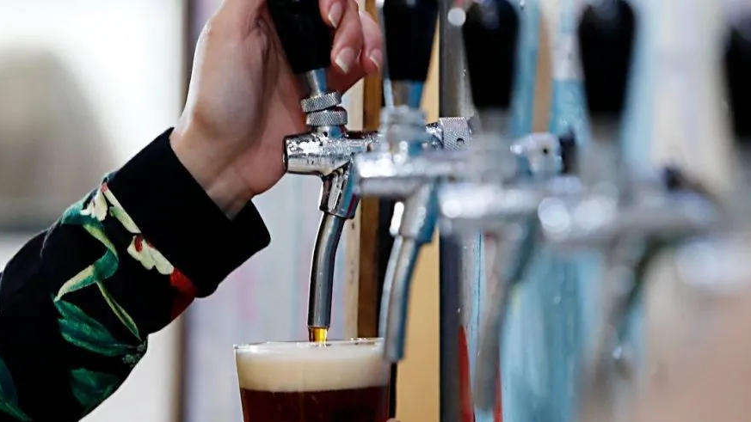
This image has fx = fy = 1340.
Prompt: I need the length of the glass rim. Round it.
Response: 3 inches

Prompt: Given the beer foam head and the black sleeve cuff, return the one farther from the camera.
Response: The black sleeve cuff

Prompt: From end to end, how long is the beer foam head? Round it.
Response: 3 inches

